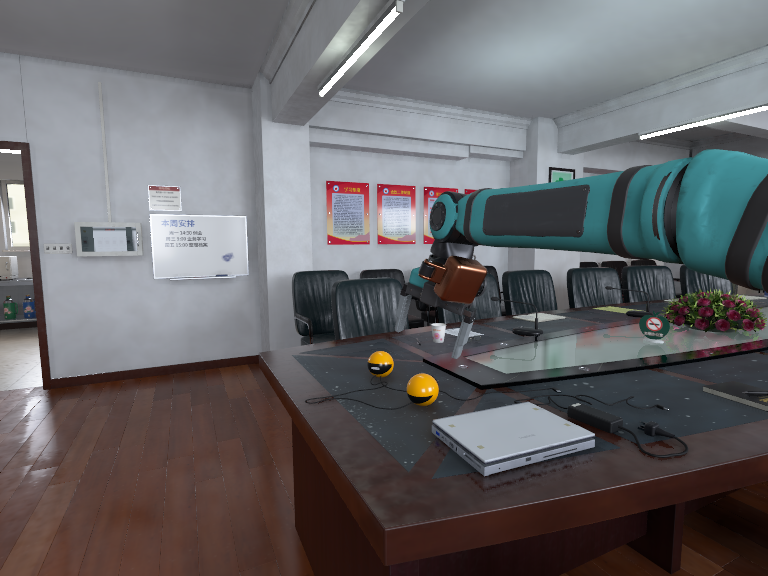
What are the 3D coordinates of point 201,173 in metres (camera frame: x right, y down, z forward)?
(-1.798, -1.128, 4.120)

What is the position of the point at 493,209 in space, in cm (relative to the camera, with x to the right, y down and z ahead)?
(14.8, -10.6, 56.5)

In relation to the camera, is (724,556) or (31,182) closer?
(724,556)

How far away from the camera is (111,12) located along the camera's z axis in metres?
2.851

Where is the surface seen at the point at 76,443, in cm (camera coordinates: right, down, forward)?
(-198.4, 100.3, 269.8)

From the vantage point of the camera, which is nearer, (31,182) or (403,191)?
(31,182)

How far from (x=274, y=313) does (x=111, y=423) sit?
1.559 metres

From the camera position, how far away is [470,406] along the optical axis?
126.1cm

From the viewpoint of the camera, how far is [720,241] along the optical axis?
1.032 ft

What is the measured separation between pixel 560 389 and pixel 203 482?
6.243ft

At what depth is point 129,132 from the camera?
383.4 centimetres

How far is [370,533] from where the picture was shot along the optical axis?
30.63 inches

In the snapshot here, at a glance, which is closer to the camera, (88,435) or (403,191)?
(88,435)

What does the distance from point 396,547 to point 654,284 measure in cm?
433.3

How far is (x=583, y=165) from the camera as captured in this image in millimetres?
5742

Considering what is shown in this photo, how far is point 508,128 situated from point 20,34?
4.834m

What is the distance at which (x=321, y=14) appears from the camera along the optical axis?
246.8 centimetres

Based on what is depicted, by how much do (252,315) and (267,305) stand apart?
0.498m

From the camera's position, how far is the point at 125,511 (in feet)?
6.557

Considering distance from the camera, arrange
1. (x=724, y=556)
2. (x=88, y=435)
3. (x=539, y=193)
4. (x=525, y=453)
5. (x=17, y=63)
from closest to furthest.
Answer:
(x=539, y=193) → (x=525, y=453) → (x=724, y=556) → (x=88, y=435) → (x=17, y=63)

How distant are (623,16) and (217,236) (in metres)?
3.864

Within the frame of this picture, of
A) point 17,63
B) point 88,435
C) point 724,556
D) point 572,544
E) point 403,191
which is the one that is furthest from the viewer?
point 403,191

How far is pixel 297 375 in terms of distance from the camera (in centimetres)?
157.7
